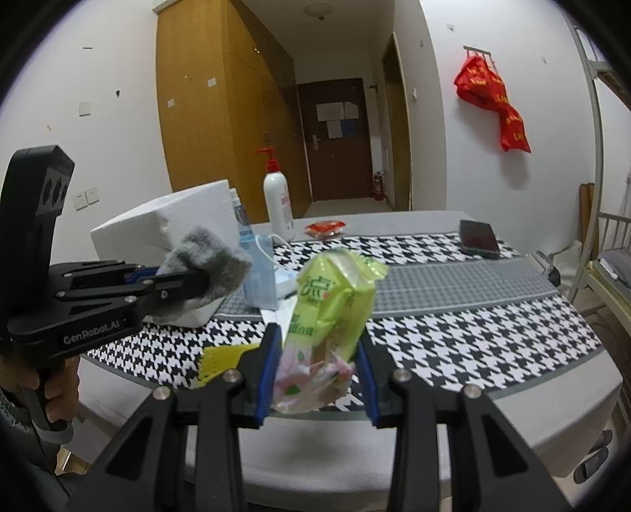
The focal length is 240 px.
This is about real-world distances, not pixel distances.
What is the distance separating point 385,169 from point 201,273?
361.4cm

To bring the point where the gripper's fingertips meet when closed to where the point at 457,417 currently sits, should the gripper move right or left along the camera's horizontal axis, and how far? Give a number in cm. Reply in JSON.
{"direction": "right", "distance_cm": 4.7}

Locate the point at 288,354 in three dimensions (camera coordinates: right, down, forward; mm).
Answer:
(-12, 36, 96)

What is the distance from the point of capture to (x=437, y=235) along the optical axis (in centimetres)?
44.9

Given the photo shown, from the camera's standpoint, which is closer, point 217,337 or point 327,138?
point 217,337

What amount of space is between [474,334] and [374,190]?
376.1 cm

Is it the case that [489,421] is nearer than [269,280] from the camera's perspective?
Yes

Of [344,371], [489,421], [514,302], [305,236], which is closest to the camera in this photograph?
[489,421]

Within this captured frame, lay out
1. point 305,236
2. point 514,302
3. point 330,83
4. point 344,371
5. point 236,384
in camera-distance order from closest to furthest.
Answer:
1. point 236,384
2. point 344,371
3. point 514,302
4. point 305,236
5. point 330,83

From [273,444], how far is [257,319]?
0.17m

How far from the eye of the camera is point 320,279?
0.10m

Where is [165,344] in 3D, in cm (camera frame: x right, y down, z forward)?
(-19.9, 10.1, 26.1)

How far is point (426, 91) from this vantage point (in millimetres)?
1133

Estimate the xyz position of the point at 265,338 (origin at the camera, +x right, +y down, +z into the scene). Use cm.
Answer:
(-2.3, 3.2, 10.4)

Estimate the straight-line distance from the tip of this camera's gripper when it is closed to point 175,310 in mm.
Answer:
106

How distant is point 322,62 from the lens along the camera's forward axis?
9.230ft

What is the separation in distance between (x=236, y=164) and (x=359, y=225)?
1.21 m

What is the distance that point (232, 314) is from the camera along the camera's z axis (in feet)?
1.01

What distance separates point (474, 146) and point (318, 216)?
237.9cm

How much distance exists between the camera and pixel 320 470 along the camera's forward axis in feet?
0.42

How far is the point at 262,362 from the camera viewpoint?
0.09 meters

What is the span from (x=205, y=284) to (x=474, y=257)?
39.8 cm

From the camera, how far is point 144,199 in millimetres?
1244

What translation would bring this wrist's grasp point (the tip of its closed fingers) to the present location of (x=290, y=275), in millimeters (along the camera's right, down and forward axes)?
(-39, -26, 217)

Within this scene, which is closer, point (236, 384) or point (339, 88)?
point (236, 384)

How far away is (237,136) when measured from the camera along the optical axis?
137.7cm

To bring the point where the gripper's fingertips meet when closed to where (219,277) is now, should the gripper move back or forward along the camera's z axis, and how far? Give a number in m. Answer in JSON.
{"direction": "forward", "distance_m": 0.030}
